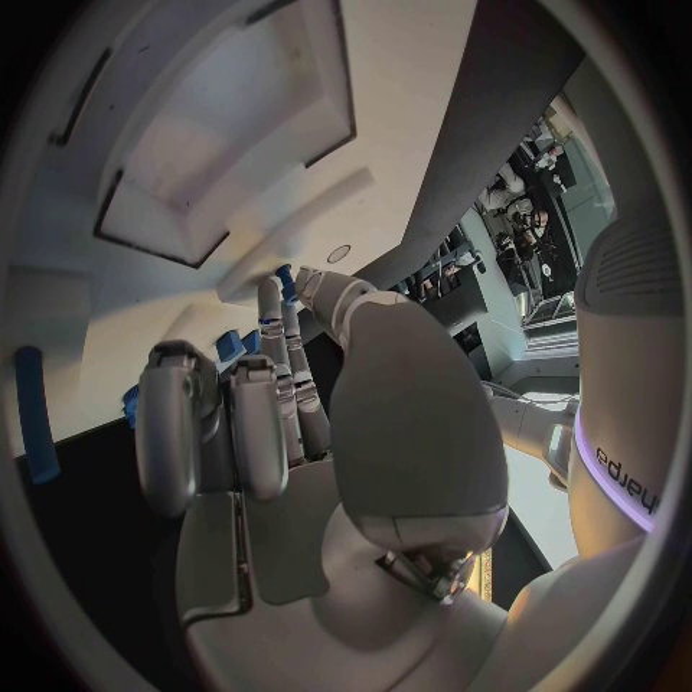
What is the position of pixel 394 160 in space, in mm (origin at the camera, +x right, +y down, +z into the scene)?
(31, -84, 90)

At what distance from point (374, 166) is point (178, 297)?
123 mm

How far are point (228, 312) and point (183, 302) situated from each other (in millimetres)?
43

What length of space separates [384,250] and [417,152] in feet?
0.448

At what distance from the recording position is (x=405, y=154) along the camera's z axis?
88mm

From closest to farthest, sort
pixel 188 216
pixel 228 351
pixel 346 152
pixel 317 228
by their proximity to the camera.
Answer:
pixel 188 216 < pixel 346 152 < pixel 317 228 < pixel 228 351

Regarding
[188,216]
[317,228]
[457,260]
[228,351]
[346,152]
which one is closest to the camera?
[188,216]

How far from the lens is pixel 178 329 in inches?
4.24

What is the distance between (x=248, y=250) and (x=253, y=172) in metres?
0.059

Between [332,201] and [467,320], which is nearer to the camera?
[332,201]

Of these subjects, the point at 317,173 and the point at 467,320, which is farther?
the point at 467,320

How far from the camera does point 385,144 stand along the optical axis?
77mm

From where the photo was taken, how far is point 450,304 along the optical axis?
1.318m

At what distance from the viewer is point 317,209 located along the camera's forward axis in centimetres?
9.3

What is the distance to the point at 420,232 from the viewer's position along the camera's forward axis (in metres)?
0.255

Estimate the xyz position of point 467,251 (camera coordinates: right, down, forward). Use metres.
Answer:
(0.916, -0.543, 1.167)

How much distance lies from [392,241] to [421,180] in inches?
3.74

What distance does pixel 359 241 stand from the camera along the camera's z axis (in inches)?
6.35

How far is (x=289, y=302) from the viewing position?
0.416ft

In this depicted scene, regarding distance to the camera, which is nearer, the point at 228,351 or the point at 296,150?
the point at 296,150

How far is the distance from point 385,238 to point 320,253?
3.65 inches

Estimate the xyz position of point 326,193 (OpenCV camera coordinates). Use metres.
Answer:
(-0.007, -0.063, 0.090)

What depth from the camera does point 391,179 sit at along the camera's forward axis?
10.5cm
